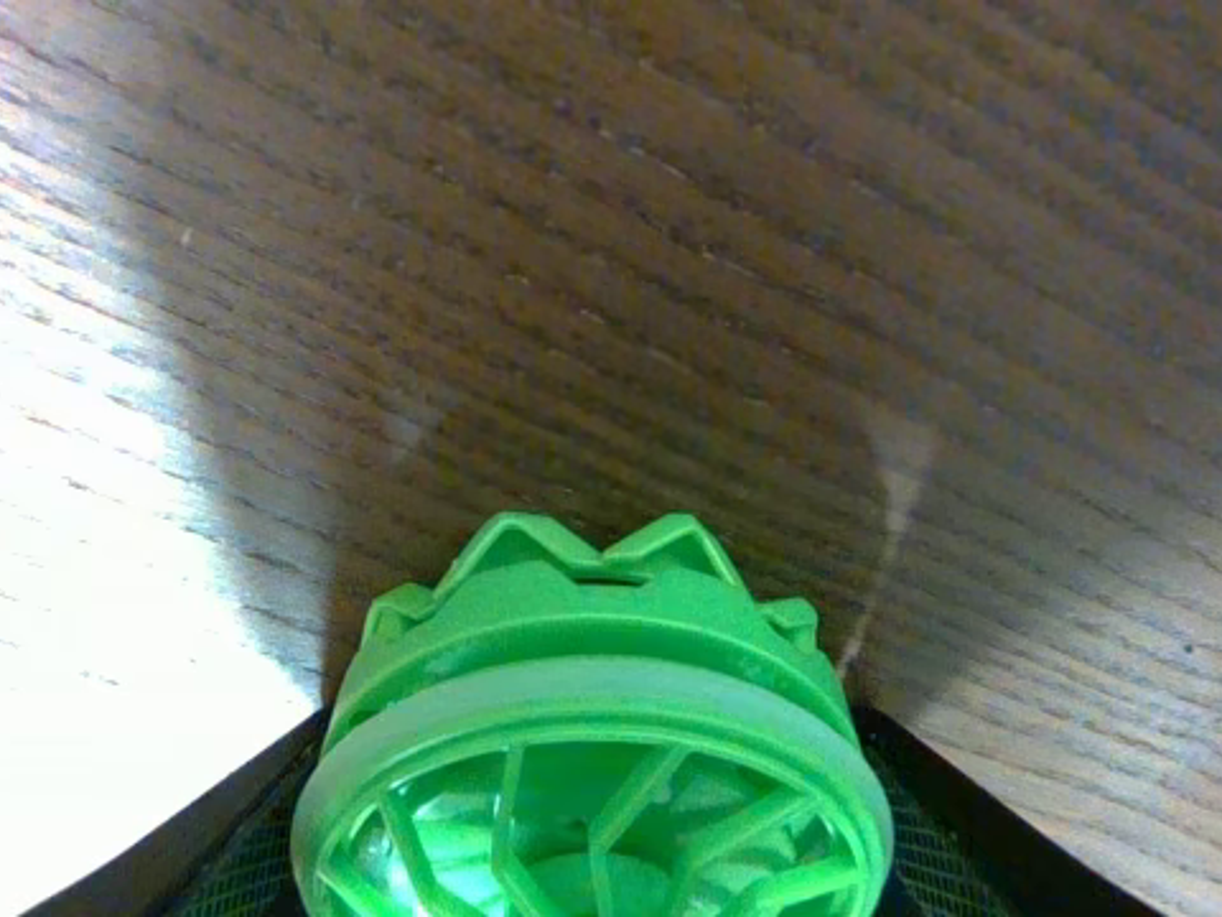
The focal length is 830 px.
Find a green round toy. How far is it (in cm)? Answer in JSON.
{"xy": [594, 760], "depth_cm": 6.9}
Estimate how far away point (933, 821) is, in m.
0.071
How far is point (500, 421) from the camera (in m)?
0.074
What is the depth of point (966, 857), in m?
0.065
